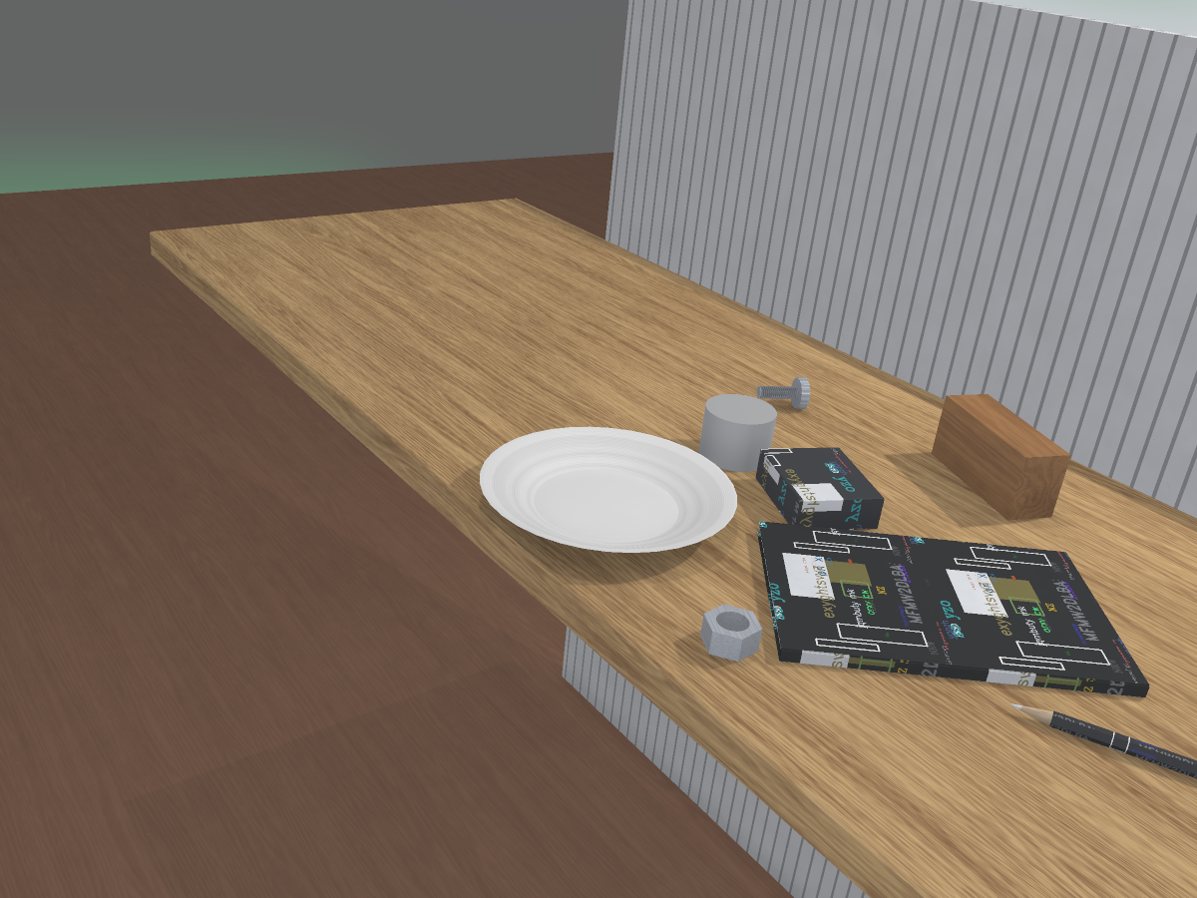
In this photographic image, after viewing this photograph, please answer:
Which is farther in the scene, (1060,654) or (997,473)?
(997,473)

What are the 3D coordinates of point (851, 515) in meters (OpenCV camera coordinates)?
(0.187, 0.049, 0.841)

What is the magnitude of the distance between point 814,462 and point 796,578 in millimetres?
145

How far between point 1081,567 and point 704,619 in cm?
31.7

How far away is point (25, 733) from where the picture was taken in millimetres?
1870

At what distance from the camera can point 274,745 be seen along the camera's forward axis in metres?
1.900

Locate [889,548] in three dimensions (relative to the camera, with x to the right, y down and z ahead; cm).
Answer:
(20.8, 7.1, 81.1)

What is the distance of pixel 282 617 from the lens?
2218mm

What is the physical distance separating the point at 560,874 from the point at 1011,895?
1270 millimetres

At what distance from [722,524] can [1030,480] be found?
0.259 meters

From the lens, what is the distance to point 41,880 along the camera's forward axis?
1.614 metres

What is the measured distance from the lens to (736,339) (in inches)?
46.68

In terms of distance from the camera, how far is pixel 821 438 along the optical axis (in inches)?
38.87

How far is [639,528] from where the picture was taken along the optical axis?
81.3 centimetres

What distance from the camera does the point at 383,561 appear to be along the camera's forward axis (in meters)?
2.428

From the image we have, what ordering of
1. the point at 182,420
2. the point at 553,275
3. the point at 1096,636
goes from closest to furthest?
the point at 1096,636 < the point at 553,275 < the point at 182,420

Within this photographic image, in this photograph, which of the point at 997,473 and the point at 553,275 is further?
the point at 553,275
